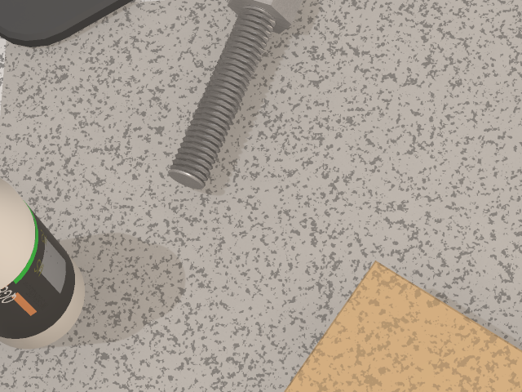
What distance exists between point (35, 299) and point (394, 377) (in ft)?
0.441

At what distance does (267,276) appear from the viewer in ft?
1.941

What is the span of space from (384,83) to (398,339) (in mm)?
125

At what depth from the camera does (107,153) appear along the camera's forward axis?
62.2cm

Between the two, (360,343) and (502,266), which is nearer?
(360,343)

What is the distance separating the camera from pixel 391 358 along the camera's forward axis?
0.531 metres

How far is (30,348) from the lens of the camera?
595 millimetres

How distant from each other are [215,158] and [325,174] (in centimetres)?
4.4

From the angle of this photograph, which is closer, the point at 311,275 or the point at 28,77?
the point at 311,275

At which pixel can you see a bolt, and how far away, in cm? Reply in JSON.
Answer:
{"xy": [228, 86], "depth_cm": 60.3}

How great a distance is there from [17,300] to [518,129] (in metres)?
0.206

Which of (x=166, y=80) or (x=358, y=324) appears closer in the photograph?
(x=358, y=324)

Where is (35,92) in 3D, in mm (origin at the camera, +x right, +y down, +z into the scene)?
(-95, -43, 637)

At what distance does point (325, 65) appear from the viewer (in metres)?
0.621

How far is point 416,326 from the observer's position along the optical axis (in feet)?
1.751

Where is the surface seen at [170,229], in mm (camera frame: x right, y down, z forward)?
(-36, 13, 605)

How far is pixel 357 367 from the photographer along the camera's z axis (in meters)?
0.532

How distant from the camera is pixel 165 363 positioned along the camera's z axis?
0.585 meters
